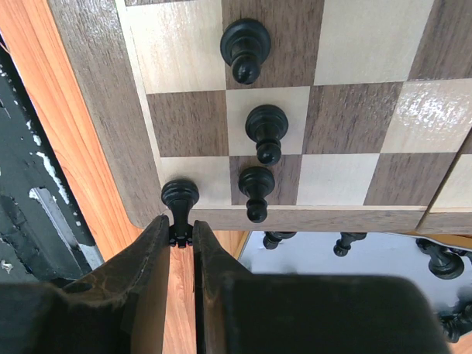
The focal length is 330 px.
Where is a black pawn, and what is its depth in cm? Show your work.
Location: (256, 178)
Edges: (251, 167), (266, 216)
Apparent size = √((266 - 251)² + (216 - 167)²) = 51 px
Physical size ≈ 2.2 cm
Depth = focal length · physical size / apparent size = 330 · 2.2 / 51 = 14.2 cm
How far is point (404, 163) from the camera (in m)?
0.133
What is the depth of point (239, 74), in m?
0.091
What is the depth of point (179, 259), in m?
0.246
